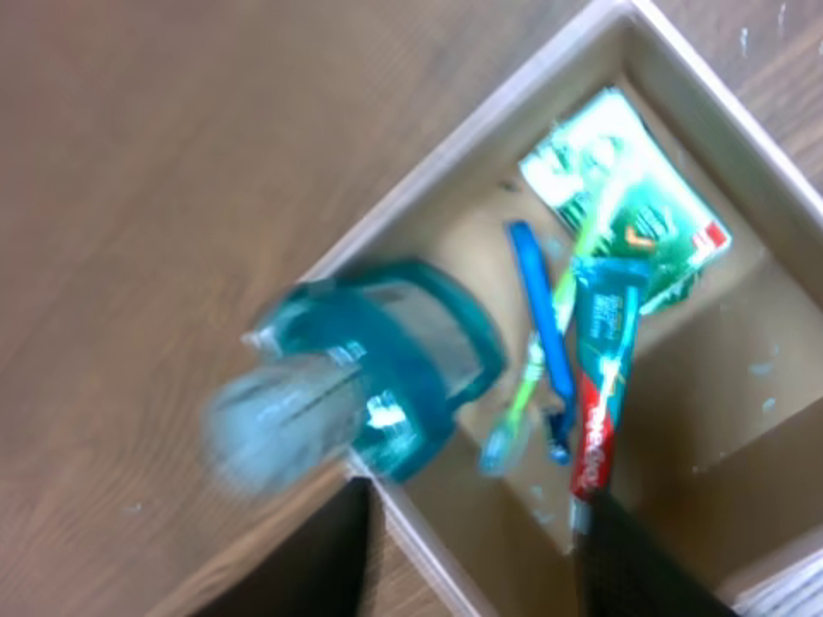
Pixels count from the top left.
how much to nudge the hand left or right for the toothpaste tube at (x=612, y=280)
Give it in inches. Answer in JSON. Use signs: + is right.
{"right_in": 2.4}
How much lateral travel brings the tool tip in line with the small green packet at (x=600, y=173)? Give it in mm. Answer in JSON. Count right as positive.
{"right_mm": 56}
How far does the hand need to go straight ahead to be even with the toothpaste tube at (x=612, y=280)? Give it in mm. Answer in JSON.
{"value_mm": 159}
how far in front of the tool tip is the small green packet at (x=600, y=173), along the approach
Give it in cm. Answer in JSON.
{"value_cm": 17.6}
